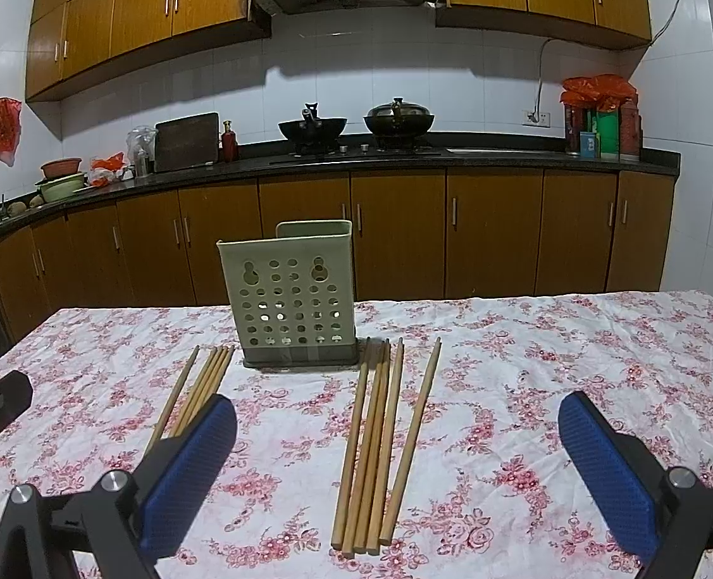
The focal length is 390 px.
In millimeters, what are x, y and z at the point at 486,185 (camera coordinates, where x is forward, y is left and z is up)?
(1470, -517, 425)

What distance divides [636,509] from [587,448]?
0.031 m

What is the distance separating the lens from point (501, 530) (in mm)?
208

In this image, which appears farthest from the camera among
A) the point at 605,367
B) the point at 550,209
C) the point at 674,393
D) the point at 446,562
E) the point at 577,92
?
the point at 577,92

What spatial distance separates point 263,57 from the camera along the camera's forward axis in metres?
1.832

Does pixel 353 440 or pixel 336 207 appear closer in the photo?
pixel 353 440

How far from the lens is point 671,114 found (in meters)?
1.296

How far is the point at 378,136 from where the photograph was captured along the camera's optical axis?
1694 millimetres

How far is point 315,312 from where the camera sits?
0.396 metres

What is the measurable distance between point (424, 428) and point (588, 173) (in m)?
1.567

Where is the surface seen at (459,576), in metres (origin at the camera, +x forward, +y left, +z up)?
(0.182, -0.057, -0.174)

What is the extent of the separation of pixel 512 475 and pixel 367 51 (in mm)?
2089

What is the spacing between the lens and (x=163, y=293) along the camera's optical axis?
1741 mm

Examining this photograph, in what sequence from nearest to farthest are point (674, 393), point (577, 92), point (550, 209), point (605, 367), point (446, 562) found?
point (446, 562), point (674, 393), point (605, 367), point (550, 209), point (577, 92)

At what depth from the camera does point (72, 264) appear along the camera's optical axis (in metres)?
1.673

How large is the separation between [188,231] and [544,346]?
5.170ft

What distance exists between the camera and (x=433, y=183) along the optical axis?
1.487 m

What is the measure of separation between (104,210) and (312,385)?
1.770 metres

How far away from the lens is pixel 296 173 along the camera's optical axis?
150.6cm

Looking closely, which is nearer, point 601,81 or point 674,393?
point 674,393

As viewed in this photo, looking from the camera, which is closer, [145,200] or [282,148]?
[145,200]

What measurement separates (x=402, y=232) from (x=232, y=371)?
4.079 feet

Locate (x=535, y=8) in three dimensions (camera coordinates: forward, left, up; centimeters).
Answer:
(131.7, -78.9, 132.1)
